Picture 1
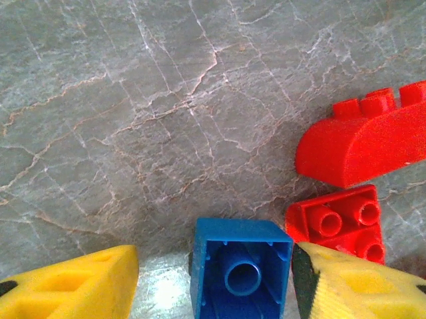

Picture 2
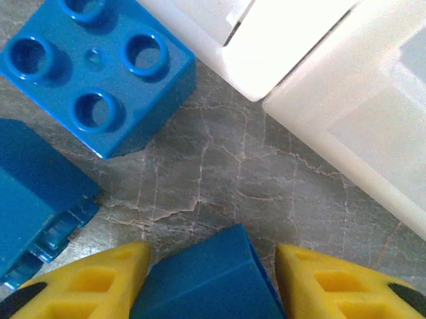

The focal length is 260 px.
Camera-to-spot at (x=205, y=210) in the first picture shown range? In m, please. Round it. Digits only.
0.11

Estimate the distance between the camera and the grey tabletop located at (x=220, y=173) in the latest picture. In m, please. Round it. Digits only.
0.10

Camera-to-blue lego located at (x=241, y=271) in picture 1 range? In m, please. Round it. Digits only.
0.10

